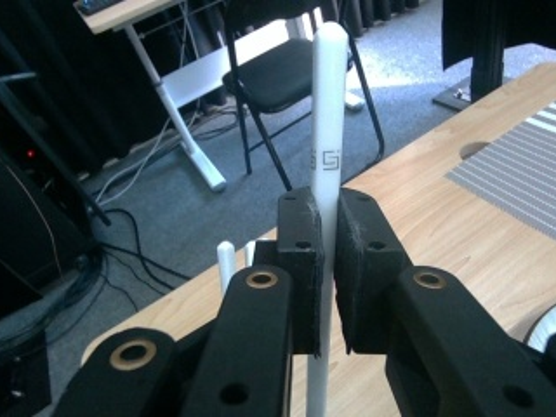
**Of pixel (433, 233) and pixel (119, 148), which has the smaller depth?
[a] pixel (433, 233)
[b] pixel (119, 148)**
[a] pixel (433, 233)

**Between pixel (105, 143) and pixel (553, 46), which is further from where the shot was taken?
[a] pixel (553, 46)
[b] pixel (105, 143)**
[b] pixel (105, 143)

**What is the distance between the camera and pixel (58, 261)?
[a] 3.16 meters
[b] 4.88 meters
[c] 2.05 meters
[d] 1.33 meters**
[d] 1.33 meters

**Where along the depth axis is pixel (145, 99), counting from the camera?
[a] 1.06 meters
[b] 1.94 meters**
[b] 1.94 meters

